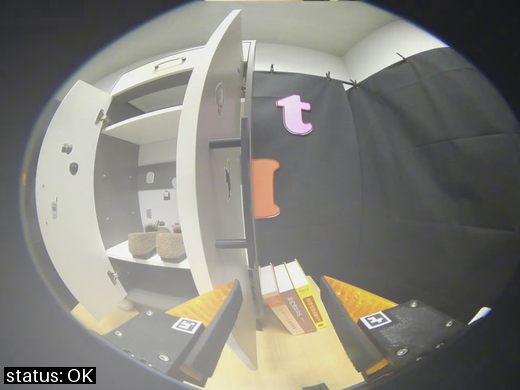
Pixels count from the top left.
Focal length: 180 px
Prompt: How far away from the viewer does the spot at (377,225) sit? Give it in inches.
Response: ~31.3 in

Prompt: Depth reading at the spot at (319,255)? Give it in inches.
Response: ~33.8 in

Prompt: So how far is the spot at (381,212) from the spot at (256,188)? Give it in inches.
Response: ~27.2 in

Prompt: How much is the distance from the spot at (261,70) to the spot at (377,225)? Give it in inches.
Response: ~51.0 in

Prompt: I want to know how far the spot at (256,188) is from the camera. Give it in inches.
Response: ~32.9 in

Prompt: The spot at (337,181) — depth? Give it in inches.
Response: ~34.1 in

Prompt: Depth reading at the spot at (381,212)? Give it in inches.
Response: ~30.7 in

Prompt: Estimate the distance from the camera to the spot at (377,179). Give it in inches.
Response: ~32.1 in

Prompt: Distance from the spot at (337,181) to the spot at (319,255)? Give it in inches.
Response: ~18.8 in

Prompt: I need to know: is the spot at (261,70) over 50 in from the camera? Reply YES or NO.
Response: NO

